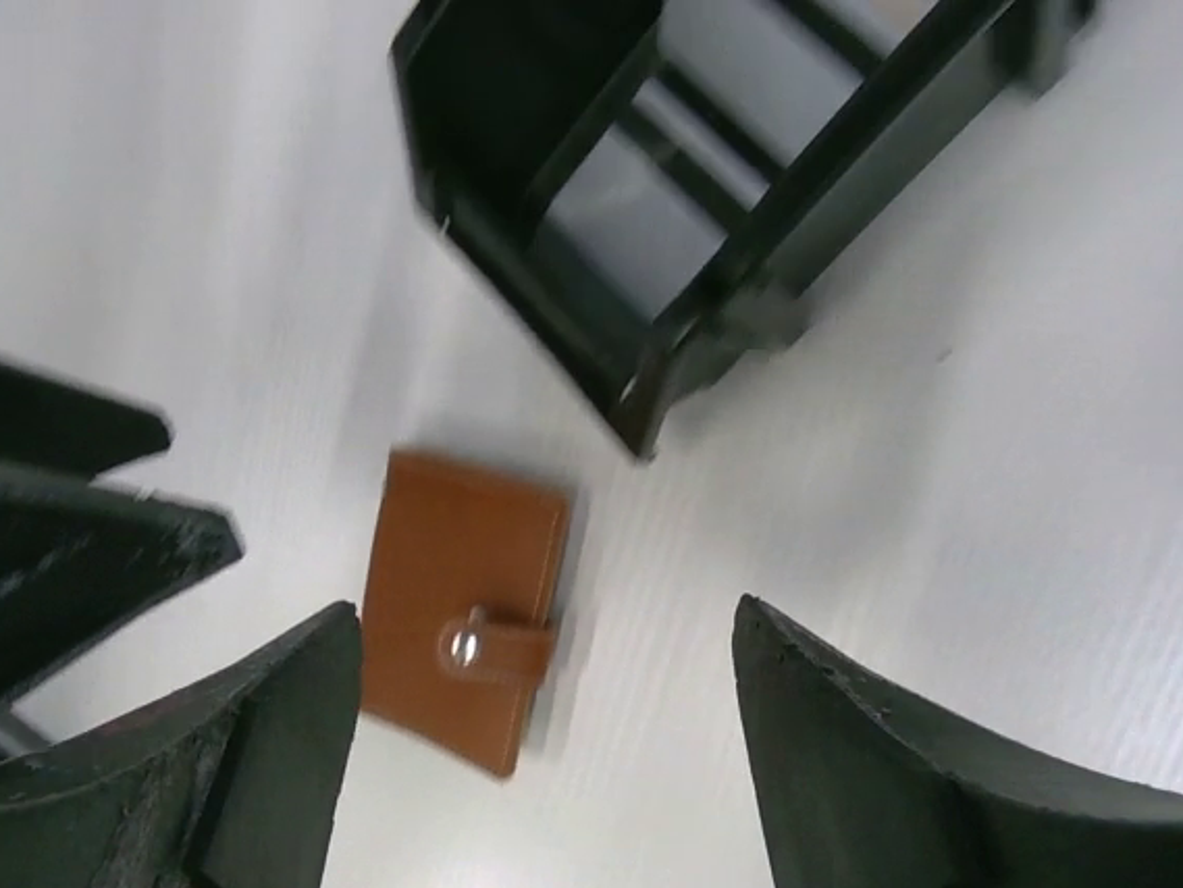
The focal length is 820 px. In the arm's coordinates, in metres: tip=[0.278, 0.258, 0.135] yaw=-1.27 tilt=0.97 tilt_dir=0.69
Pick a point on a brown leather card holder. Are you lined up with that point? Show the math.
Brown leather card holder: at (470, 539)
Where the gripper would land, going straight down: (740, 568)
Gap right in the picture ~ -0.093 m
Gap up in the picture ~ 0.007 m
Picture right, in the arm's axes = (cos(yaw), sin(yaw)) = (cos(-1.27), sin(-1.27)) = (0.296, -0.955)
Picture up, in the arm's axes = (-sin(yaw), cos(yaw)) = (0.955, 0.296)
Move = gap right * picture right + gap up * picture up = -0.093 * (0.296, -0.955) + 0.007 * (0.955, 0.296) = (-0.021, 0.091) m
New position = tip + move = (0.278, 0.258) + (-0.021, 0.091) = (0.257, 0.349) m
Length of the move = sqrt((-0.021)**2 + 0.091**2) = 0.093 m
Lined up (within 0.02 m)? 0.093 >= 0.02, so no
